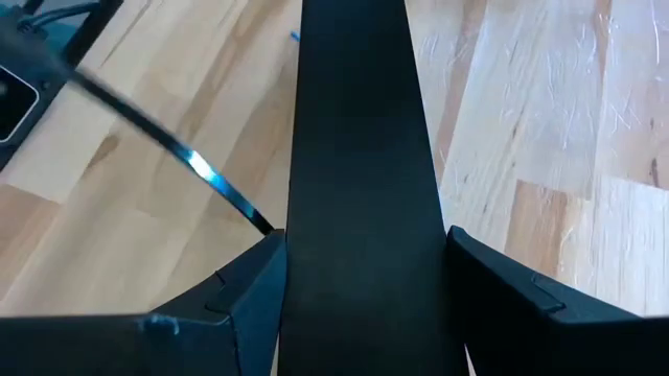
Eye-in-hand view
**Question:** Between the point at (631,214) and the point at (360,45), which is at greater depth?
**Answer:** the point at (631,214)

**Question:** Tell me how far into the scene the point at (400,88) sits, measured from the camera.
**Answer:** 12 cm

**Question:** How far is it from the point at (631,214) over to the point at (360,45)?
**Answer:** 19 cm

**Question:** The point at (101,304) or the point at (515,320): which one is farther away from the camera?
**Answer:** the point at (101,304)

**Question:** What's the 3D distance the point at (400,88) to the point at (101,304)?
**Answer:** 20 cm

